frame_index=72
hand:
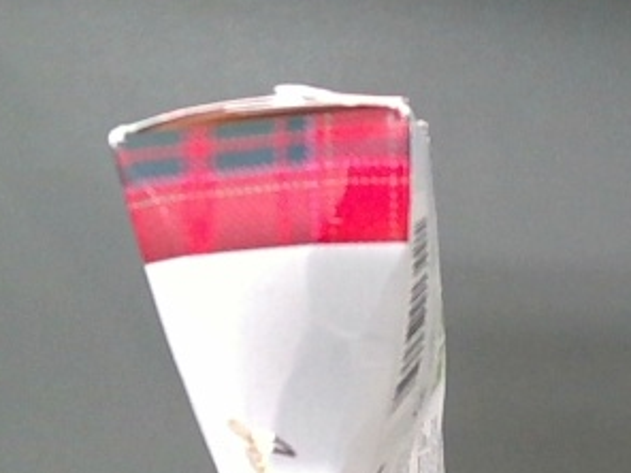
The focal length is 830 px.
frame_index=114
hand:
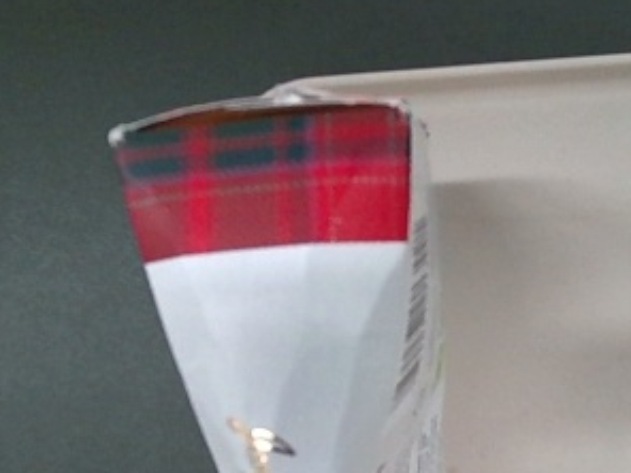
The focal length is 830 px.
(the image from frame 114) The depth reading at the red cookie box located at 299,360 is 109 millimetres.
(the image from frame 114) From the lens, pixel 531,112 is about 264 millimetres away.
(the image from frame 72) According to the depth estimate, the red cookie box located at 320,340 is 110 millimetres from the camera.
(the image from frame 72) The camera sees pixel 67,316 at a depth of 617 millimetres.
